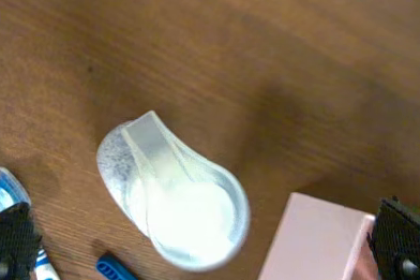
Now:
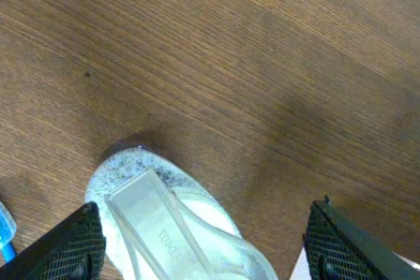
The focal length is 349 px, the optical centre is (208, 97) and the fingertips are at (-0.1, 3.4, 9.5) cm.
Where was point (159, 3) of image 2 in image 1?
[150, 7]
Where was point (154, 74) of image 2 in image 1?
[148, 68]
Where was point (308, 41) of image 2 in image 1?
[281, 37]
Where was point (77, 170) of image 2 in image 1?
[82, 152]
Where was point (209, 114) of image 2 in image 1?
[196, 102]
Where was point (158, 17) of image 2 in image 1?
[149, 19]
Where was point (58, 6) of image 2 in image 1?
[62, 11]
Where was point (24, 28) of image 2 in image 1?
[33, 30]
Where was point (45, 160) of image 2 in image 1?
[54, 143]
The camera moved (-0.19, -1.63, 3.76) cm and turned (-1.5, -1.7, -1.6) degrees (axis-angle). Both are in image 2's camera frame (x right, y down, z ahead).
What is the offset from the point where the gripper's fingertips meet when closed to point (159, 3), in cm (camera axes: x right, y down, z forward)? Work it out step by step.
In image 1: (150, 7)
Lens distortion: small
Without the rotation = (150, 7) rotated by (1.5, 1.7, 1.6) degrees = (163, -4)
Parallax in y = -4 - 3 = -7 px, too small to triangulate
Depth: about 25.6 cm
Right of the camera = (x - centre x) * depth / focal length = (159 - 208) * 25.6 / 349 = -3.6 cm
Down from the camera = (y - centre y) * depth / focal length = (3 - 97) * 25.6 / 349 = -6.9 cm
From the fingertips = (right, down, depth) - fingertips = (-3.6, -6.9, 25.6) - (-0.1, 3.4, 9.5) = (-3.5, -10.3, 16.1) cm
Between the fingers? no
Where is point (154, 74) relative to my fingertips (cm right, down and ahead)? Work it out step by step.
In image 1: (148, 68)
Lens distortion: small
Without the rotation = (148, 68) rotated by (1.5, 1.7, 1.6) degrees = (159, 57)
Parallax in y = 57 - 74 = -17 px
Pixels from centre = 57 - 97 = -40 px
Depth = (focal length * move down - pixels from centre * move ahead) / parallax = (349 * (-1.63) - (-40) * 3.76) / (-17) = (-568.87 - (-150.4)) / (-17) = -418.47 / (-17) = 24.6 cm
Right of the camera = (x - centre x) * depth / focal length = (154 - 208) * 24.6 / 349 = -3.8 cm
Down from the camera = (y - centre y) * depth / focal length = (74 - 97) * 24.6 / 349 = -1.6 cm
From the fingertips = (right, down, depth) - fingertips = (-3.8, -1.6, 24.6) - (-0.1, 3.4, 9.5) = (-3.7, -5.0, 15.1) cm
Between the fingers? no
